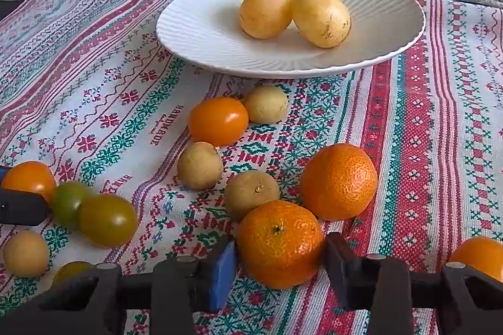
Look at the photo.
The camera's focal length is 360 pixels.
Could you tell me whether the small orange tomato near (216,120) would fit into a gap 72 millimetres wide? (yes/no)

Yes

For the log: distance between the white ribbed plate near (198,26) and the small orange tomato near (216,120), in millimeters?

122

Find which of the white ribbed plate and the small orange tomato near (216,120) lies farther from the camera.

white ribbed plate

